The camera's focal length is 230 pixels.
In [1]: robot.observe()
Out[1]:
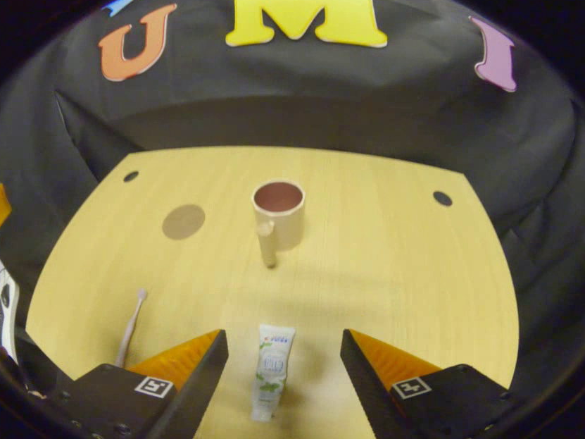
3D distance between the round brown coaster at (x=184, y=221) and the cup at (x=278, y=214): 235 mm
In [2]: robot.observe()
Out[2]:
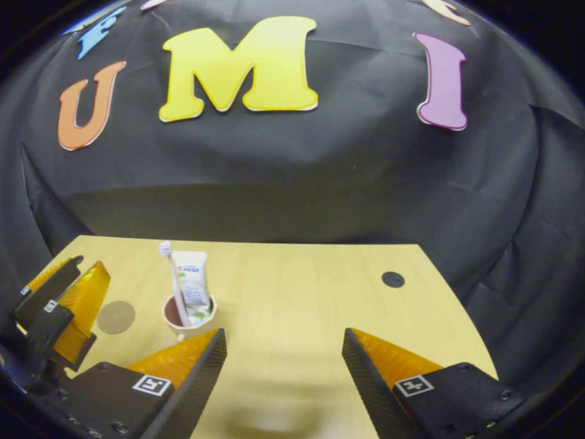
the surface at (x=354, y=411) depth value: 172 mm
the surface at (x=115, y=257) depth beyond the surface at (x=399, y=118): 70 mm
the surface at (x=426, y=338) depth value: 288 mm
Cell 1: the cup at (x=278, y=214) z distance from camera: 283 mm
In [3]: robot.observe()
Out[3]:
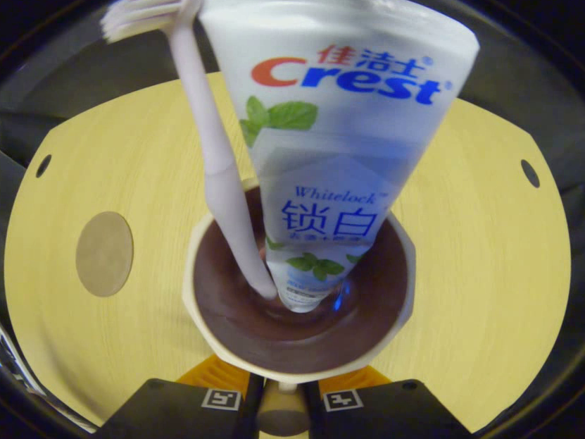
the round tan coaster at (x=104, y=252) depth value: 155 mm
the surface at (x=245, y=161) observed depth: 204 mm
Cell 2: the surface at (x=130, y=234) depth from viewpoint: 574 mm
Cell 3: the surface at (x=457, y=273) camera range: 142 mm
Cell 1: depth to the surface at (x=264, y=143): 627 mm
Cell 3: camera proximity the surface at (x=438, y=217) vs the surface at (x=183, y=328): The surface at (x=183, y=328)
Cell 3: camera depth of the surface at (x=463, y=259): 147 mm
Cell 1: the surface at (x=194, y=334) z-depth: 255 mm
